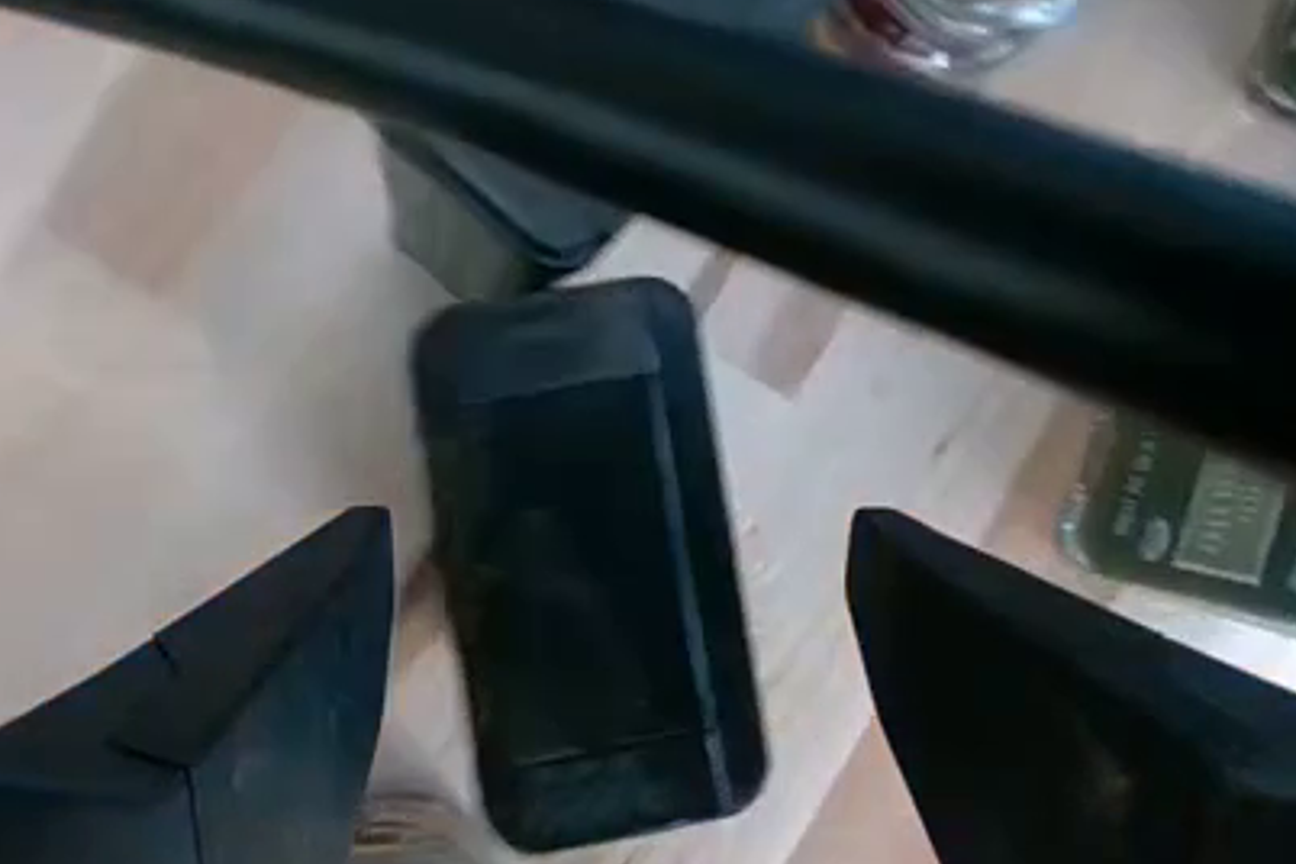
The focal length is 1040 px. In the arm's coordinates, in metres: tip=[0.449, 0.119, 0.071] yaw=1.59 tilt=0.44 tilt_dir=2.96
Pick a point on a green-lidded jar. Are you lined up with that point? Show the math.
Green-lidded jar: pixel (1188, 523)
Spot straight below the gripper: (632, 550)
Error right in the picture ≈ 0.100 m
Error up in the picture ≈ -0.002 m
Picture right, in the arm's axes = (cos(yaw), sin(yaw)) = (cos(1.59), sin(1.59)) = (-0.019, 1.000)
Picture up, in the arm's axes = (-sin(yaw), cos(yaw)) = (-1.000, -0.019)
Move = error right × picture right + error up × picture up = 0.100 × (-0.019, 1.000) + (-0.002) × (-1.000, -0.019) = (0.000, 0.100) m
Goal = tip + move = (0.449, 0.119) + (0.000, 0.100) = (0.449, 0.219) m
Length of the move = √(0.000² + 0.100²) = 0.100 m
Lined up (within 0.02 m)? 0.100 ≥ 0.02, so no
